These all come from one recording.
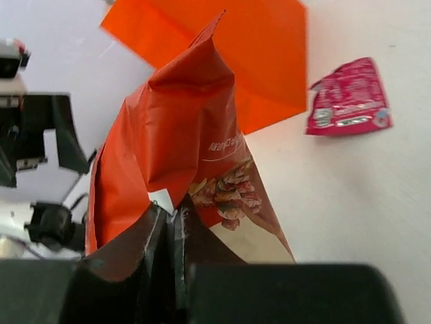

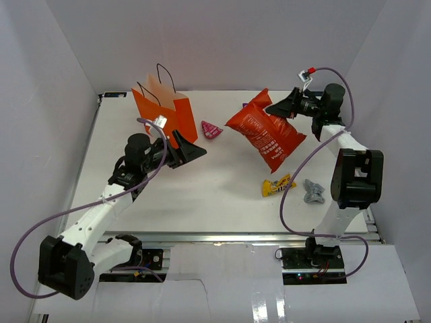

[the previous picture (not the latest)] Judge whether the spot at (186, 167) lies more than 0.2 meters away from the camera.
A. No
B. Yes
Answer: A. No
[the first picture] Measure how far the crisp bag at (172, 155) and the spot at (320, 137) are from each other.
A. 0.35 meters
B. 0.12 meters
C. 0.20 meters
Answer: A. 0.35 meters
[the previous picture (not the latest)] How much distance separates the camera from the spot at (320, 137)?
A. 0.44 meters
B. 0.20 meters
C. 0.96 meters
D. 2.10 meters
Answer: A. 0.44 meters
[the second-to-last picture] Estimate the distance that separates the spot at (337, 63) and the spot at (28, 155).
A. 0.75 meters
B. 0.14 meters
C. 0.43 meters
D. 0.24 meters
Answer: C. 0.43 meters
